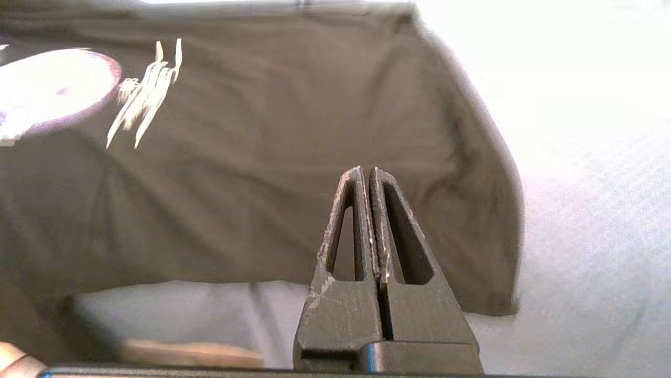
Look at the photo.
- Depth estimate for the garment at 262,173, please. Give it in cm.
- 30.8 centimeters.
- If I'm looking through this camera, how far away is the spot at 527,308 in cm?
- 26.0 centimeters.
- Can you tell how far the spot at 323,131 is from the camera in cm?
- 34.0 centimeters.
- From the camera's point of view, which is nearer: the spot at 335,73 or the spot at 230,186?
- The spot at 230,186.
